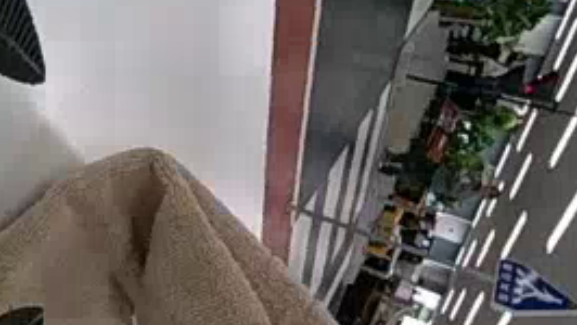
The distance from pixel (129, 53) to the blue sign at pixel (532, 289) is 3.44 m.
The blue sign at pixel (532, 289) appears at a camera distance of 3.16 m.
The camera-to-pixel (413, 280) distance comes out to 9.55 m.
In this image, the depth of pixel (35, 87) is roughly 0.21 m.
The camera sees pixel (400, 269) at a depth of 9.53 m.
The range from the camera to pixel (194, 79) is 0.35 m.
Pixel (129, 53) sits 0.27 m from the camera.
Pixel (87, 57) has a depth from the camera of 0.24 m.
